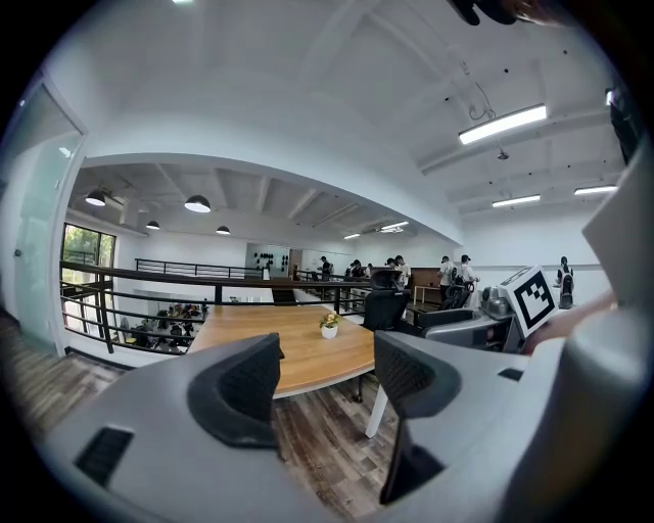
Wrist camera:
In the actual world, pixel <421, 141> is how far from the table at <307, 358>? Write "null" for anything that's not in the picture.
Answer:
142.2 in
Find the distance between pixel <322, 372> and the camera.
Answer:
19.8 in
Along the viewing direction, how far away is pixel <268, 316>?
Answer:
42.0 in
